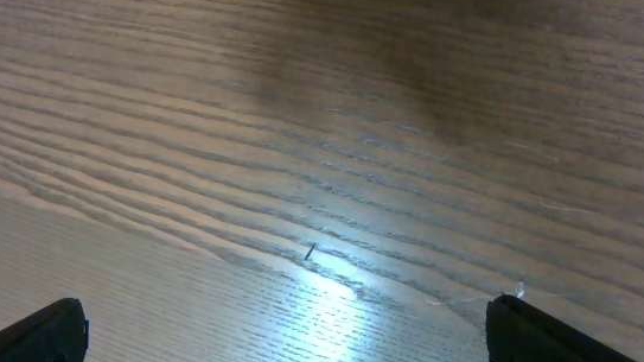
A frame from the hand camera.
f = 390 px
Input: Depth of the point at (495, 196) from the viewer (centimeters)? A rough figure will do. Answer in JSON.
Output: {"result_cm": 18}
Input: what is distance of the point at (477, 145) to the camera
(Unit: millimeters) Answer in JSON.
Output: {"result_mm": 181}
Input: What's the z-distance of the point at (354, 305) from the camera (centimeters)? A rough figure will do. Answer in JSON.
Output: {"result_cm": 20}
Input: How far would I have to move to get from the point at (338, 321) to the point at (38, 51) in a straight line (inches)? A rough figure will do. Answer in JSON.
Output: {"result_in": 9}
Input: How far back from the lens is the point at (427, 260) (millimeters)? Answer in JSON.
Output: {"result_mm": 193}
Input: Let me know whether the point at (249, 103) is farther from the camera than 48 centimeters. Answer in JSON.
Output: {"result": false}
